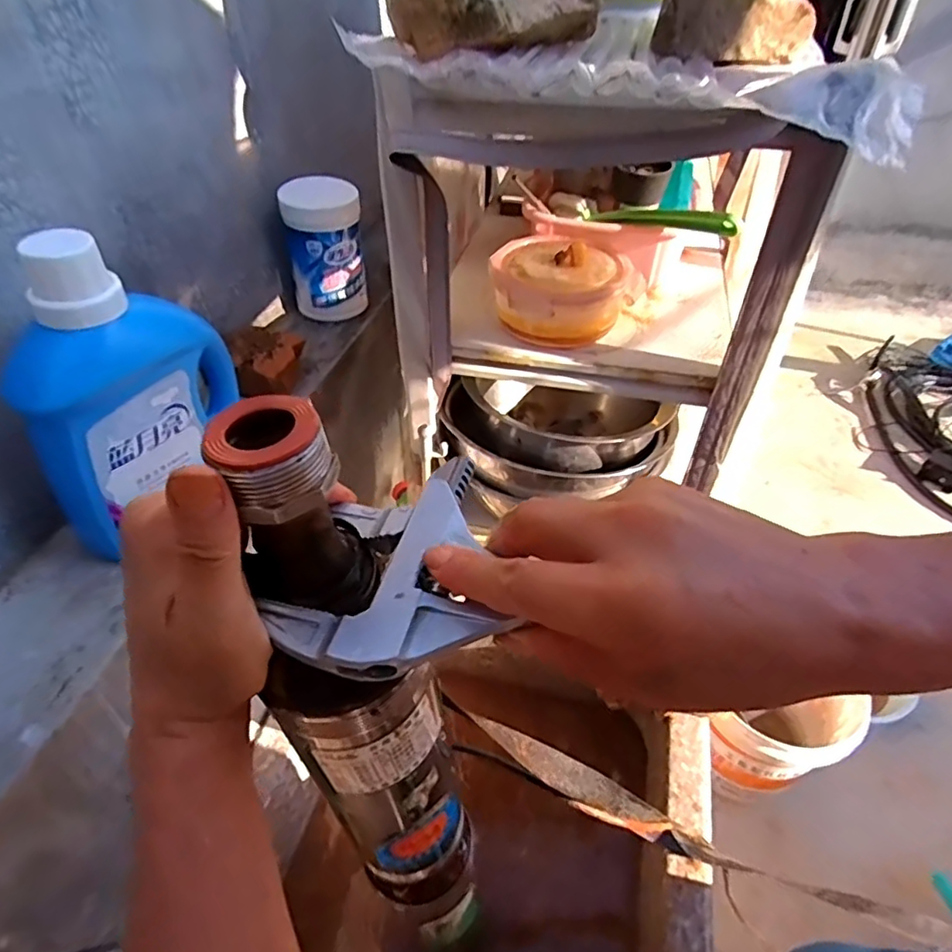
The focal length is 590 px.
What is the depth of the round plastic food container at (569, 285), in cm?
61.0
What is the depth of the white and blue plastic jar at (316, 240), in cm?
78.3
